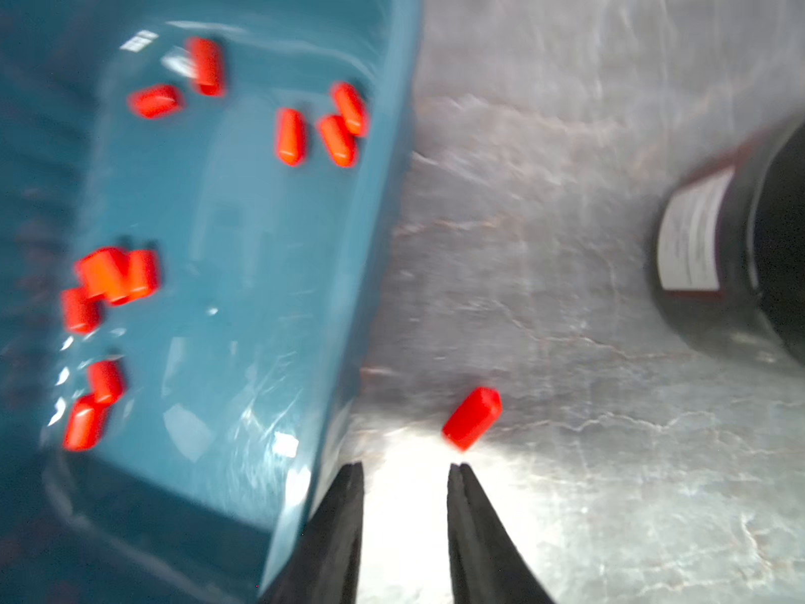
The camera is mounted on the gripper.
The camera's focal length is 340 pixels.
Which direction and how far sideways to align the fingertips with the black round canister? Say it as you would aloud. seventy-three millimetres to the right
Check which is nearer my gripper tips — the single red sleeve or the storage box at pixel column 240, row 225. the single red sleeve
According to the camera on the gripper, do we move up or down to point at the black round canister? up
